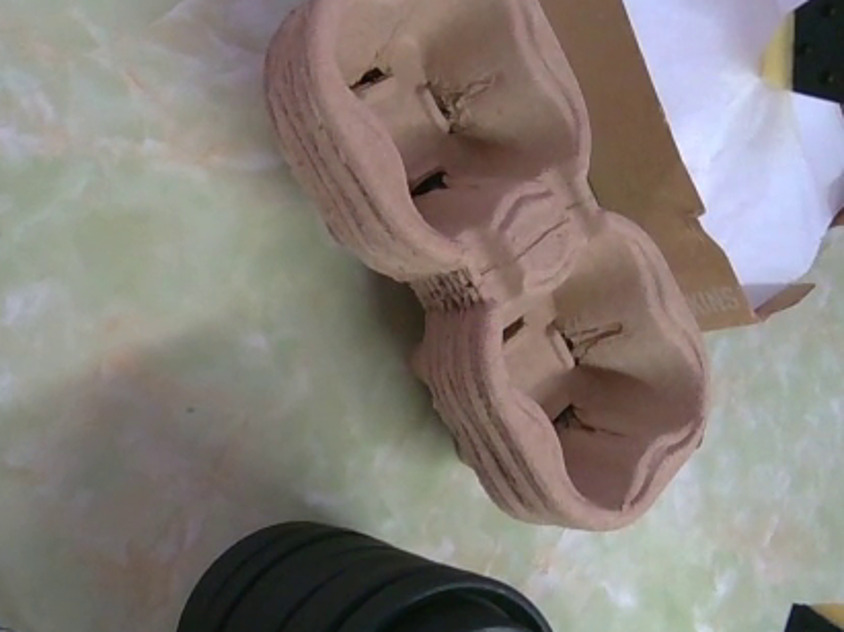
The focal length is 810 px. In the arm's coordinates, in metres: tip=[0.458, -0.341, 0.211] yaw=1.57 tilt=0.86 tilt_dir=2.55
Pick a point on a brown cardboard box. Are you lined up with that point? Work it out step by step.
Brown cardboard box: pixel (643, 183)
Going straight down, the gripper lands at: (59, 513)
Error right in the image ~ 0.240 m
Error up in the image ~ 0.148 m
Image right, in the arm's axes = (cos(yaw), sin(yaw)) = (cos(1.57), sin(1.57)) = (0.001, 1.000)
Image up, in the arm's axes = (-sin(yaw), cos(yaw)) = (-1.000, 0.001)
Move = error right * image right + error up * image up = 0.240 * (0.001, 1.000) + 0.148 * (-1.000, 0.001) = (-0.148, 0.240) m
Goal = tip + move = (0.458, -0.341) + (-0.148, 0.240) = (0.310, -0.101) m
Length of the move = sqrt((-0.148)**2 + 0.240**2) = 0.282 m
Lined up (within 0.02 m)? 0.282 >= 0.02, so no
